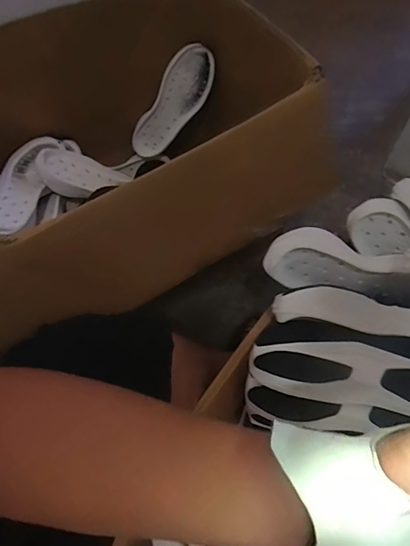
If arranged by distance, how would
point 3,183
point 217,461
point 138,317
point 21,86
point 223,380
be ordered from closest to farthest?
point 217,461, point 138,317, point 223,380, point 3,183, point 21,86

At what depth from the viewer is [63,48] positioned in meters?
0.817

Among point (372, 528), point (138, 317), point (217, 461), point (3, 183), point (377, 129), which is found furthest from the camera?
point (377, 129)

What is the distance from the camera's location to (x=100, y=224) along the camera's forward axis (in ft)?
1.523

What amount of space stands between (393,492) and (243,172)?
0.412m

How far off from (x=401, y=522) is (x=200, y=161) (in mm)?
401

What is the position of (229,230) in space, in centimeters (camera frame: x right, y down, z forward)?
(3.5, -5.9, 55.9)

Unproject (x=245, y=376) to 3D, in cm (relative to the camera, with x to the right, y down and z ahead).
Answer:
(5.2, 13.4, 52.0)

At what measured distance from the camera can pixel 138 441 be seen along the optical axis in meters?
0.228

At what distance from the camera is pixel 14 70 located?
2.705ft

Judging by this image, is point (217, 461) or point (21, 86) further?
point (21, 86)

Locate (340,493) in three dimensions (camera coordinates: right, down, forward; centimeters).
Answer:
(6.1, 9.9, 18.1)

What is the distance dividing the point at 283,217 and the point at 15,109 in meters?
0.689

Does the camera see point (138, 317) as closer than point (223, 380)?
Yes

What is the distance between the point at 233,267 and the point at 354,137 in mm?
585

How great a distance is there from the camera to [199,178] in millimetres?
491

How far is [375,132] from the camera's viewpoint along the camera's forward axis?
1192 mm

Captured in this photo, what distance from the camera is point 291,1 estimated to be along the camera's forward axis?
170.5 cm

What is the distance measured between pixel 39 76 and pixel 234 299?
0.649 metres

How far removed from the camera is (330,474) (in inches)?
7.21

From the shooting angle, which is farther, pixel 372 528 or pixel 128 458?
pixel 128 458

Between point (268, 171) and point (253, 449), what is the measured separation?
403 mm

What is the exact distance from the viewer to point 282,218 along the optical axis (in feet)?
2.009
